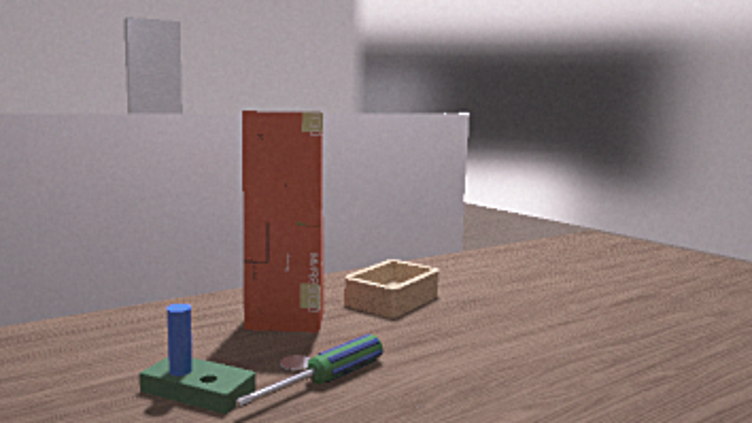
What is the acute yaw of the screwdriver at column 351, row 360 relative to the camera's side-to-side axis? Around 50 degrees
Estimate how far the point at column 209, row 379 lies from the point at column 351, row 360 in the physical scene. Around 10 centimeters
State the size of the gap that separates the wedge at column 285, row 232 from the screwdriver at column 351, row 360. Around 6 centimeters
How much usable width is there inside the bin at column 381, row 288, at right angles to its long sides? Around 5 centimeters
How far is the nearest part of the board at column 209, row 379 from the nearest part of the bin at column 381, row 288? Around 18 centimeters
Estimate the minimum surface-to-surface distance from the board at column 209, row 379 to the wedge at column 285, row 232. Around 9 centimeters
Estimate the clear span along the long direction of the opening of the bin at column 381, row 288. Around 8 centimeters
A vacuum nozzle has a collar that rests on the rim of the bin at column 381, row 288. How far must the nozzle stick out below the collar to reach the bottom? Around 2 centimeters
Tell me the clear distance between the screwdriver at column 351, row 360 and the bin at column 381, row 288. Around 9 centimeters
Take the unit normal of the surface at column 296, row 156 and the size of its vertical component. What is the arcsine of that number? Around 0 degrees
